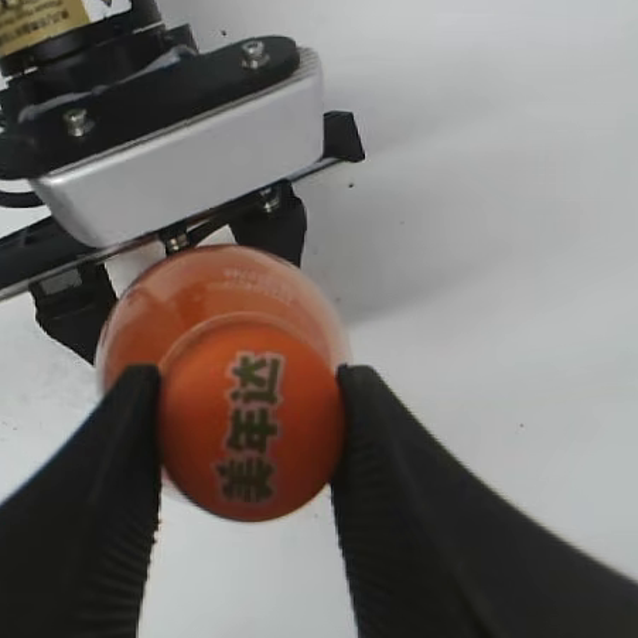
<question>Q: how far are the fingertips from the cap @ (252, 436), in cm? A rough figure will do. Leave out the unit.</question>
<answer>2</answer>
